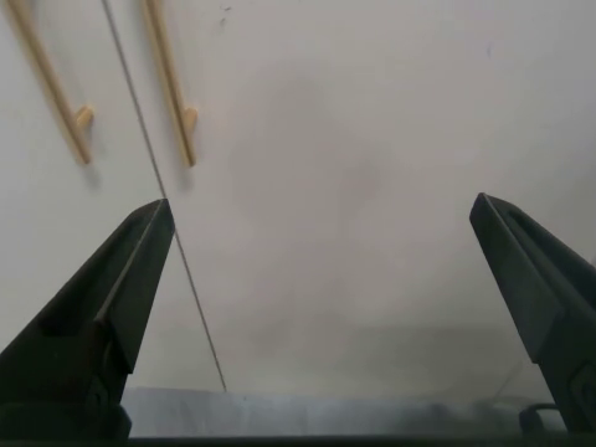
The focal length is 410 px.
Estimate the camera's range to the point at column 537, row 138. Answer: 26.2 cm.
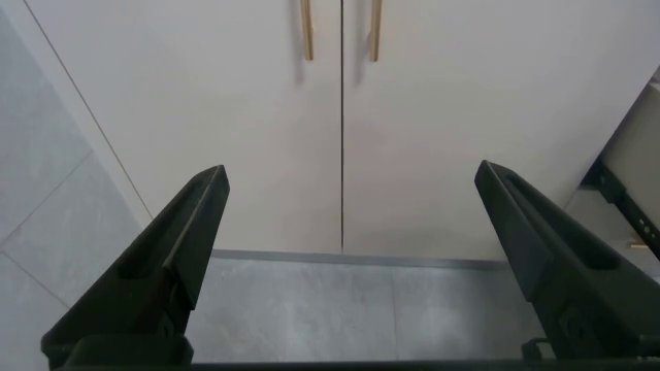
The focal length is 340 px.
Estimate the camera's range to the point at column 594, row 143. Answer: 48.0 cm.
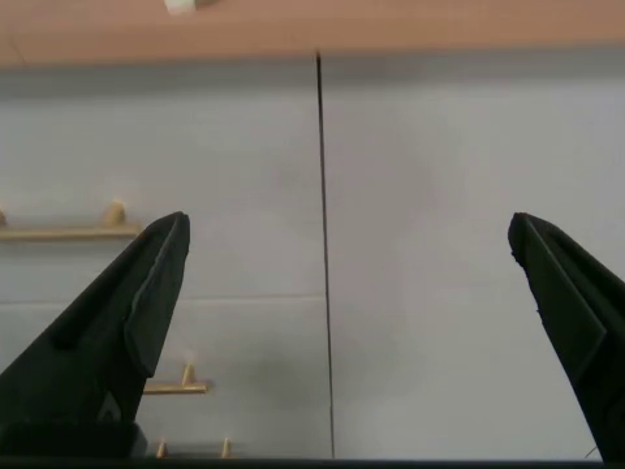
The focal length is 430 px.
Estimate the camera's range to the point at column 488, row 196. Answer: 28.5 cm.
